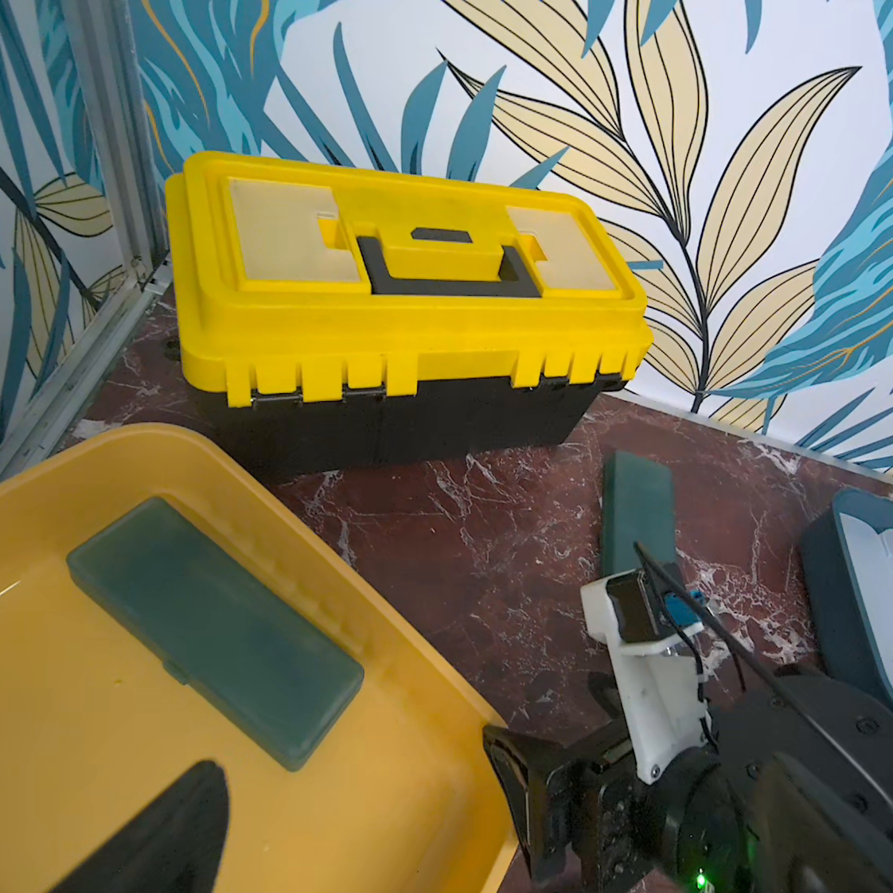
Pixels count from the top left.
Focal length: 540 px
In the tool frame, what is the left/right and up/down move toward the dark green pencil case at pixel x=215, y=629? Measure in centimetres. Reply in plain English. To line the gripper up with the dark green pencil case at pixel x=215, y=629 in its own frame, it should move 17.8 centimetres to the left and 15.2 centimetres down.
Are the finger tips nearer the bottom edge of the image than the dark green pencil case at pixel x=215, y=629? Yes.
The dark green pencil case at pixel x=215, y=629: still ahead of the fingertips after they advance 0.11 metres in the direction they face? Yes.
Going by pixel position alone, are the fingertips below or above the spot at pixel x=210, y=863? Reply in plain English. The fingertips appear above the spot at pixel x=210, y=863 in the camera image.
